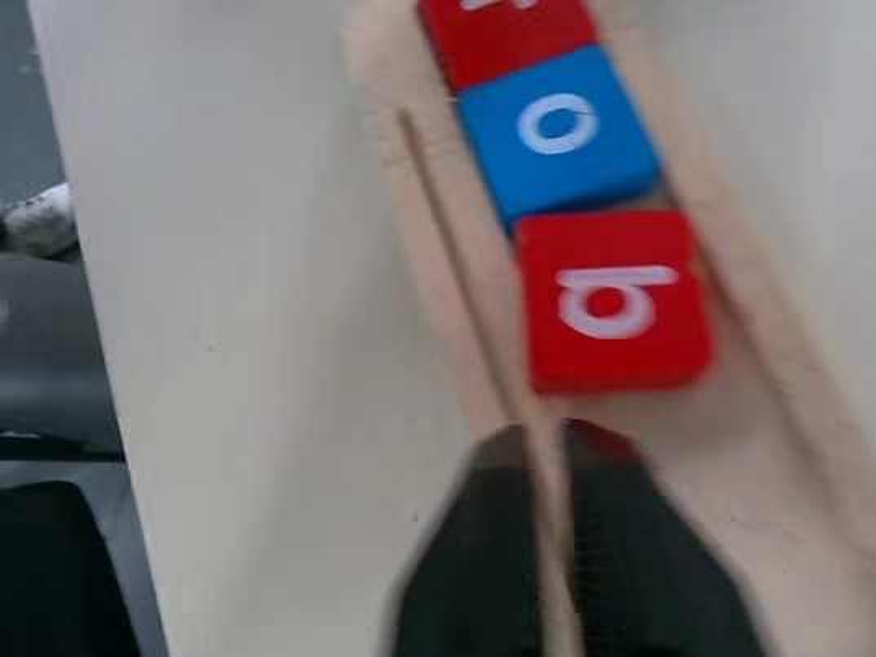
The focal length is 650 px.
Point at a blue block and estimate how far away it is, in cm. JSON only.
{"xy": [557, 131], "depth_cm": 12.3}
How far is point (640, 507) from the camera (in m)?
0.073
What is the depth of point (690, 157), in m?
0.132
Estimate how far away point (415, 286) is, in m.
0.140
